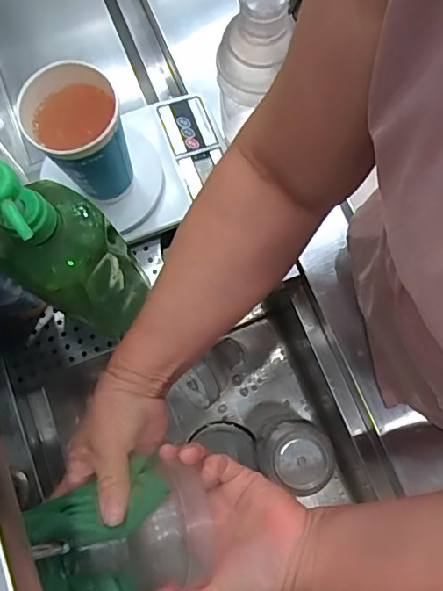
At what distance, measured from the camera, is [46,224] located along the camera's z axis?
336 millimetres

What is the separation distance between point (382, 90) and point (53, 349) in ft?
1.432

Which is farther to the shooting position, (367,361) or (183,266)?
(367,361)

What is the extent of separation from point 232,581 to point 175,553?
4.4cm

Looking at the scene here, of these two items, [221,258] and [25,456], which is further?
[25,456]

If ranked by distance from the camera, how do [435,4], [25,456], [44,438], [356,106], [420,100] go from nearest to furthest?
[435,4] < [420,100] < [356,106] < [25,456] < [44,438]

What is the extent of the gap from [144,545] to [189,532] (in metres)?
0.032

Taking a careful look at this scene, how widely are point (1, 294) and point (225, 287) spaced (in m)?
0.229

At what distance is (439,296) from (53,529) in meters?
0.278

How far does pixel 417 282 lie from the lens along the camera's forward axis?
0.846 feet

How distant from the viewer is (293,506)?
0.361 metres

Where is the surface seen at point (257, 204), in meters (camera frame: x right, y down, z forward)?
(0.025, -0.063, 0.349)

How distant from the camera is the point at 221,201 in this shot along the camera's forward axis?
14.08 inches

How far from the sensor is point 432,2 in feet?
0.635

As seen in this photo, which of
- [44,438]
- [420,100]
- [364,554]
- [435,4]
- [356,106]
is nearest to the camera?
[435,4]

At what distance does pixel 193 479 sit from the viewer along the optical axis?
390mm

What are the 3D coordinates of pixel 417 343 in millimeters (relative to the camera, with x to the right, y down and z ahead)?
(152, 38, 391)

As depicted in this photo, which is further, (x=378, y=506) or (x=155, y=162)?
(x=155, y=162)

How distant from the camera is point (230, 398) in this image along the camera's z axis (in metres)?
0.710

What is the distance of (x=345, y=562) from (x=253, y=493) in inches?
3.04

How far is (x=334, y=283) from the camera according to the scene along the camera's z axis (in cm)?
57.9

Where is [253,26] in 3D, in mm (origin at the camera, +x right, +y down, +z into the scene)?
(28, -230, 432)

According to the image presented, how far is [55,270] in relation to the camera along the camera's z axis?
391 millimetres
